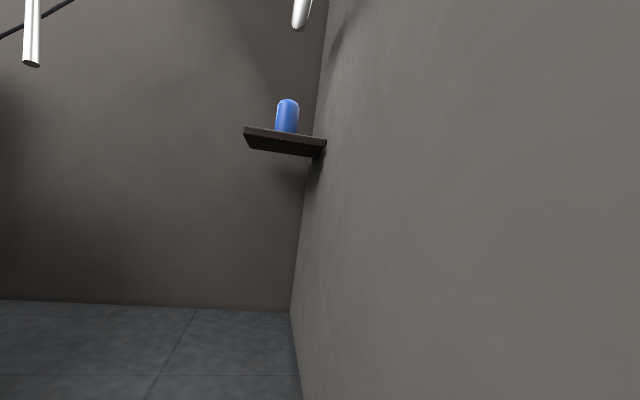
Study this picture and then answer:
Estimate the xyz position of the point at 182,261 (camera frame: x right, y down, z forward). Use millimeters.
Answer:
(-761, 340, 1518)

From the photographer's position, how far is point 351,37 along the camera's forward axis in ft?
3.069

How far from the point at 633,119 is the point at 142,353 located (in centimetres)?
146.8

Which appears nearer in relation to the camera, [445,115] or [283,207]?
[445,115]

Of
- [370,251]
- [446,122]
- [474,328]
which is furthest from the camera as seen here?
[370,251]

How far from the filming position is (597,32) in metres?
0.193

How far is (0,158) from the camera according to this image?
1.343 metres

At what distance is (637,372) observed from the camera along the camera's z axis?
0.152m

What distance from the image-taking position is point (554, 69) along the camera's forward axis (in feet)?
0.722

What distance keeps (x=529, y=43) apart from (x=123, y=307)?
6.105ft

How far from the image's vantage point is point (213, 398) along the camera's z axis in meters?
0.927

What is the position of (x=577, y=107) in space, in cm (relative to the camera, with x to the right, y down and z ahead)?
(18.7, -6.7, 20.0)

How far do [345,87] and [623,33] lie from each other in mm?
810

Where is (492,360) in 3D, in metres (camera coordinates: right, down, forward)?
(0.153, 0.142, 0.243)

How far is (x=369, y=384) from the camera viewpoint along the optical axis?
0.476 metres

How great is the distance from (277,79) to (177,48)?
54.1 centimetres

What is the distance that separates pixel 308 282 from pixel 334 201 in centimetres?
45.0

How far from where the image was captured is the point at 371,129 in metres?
0.626

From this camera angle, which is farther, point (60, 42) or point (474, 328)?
point (60, 42)

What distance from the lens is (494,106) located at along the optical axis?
27.7cm

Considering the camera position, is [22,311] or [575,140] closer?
[575,140]

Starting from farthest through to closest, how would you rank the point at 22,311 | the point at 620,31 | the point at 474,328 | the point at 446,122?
the point at 22,311, the point at 446,122, the point at 474,328, the point at 620,31

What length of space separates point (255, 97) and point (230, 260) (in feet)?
3.067
